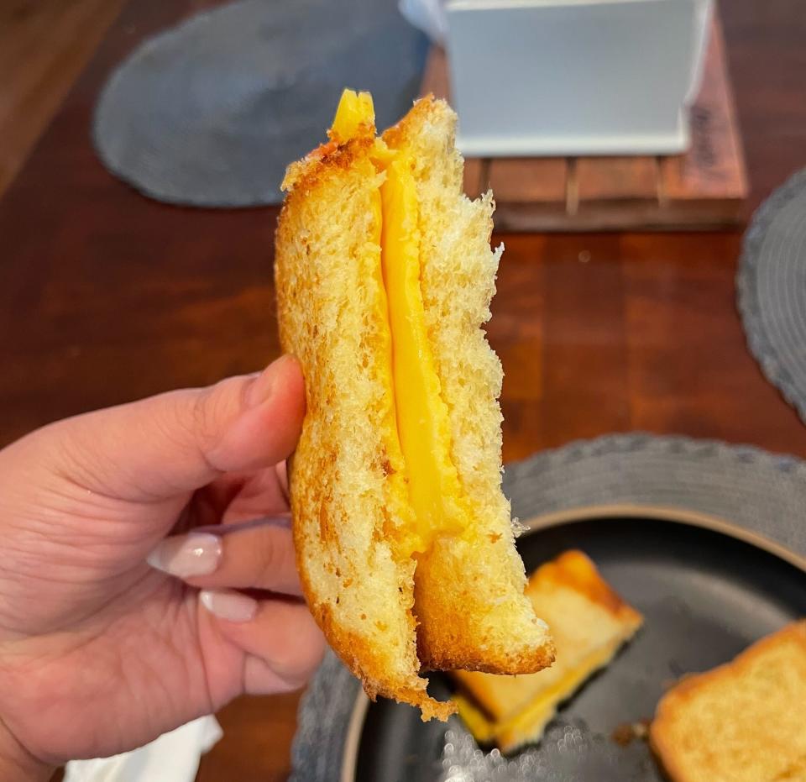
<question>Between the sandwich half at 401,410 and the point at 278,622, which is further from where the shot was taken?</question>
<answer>the point at 278,622</answer>
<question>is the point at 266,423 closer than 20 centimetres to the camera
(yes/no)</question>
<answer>no</answer>
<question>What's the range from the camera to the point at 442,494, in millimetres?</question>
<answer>approximately 214 millimetres</answer>
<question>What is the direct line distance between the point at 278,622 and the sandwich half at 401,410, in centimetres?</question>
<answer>approximately 10.0 centimetres</answer>
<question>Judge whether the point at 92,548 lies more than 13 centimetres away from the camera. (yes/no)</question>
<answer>yes</answer>
